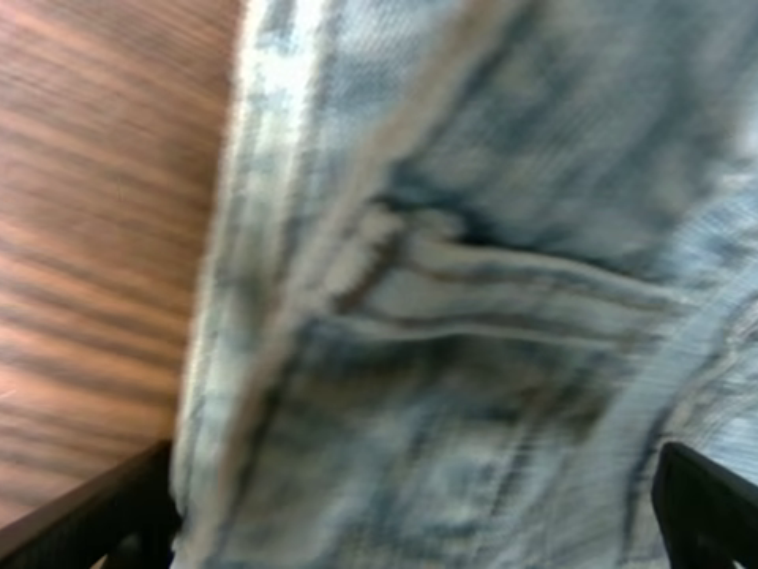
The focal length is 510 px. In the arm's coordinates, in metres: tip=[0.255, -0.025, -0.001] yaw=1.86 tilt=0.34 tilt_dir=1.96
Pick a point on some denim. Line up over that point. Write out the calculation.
Denim: pixel (566, 260)
Going straight down, the gripper lands at: (398, 428)
Offset right in the image ≈ 0.036 m
Offset up in the image ≈ 0.033 m
Image right, in the arm's axes = (cos(yaw), sin(yaw)) = (cos(1.86), sin(1.86)) = (-0.285, 0.958)
Image up, in the arm's axes = (-sin(yaw), cos(yaw)) = (-0.958, -0.285)
Move = offset right · image right + offset up · image up = 0.036 · (-0.285, 0.958) + 0.033 · (-0.958, -0.285) = (-0.042, 0.025) m
New position = tip + move = (0.255, -0.025) + (-0.042, 0.025) = (0.213, 0.000) m
Distance to move = √((-0.042)² + 0.025²) = 0.049 m
Lined up already (within 0.02 m)? 0.049 ≥ 0.02, so no
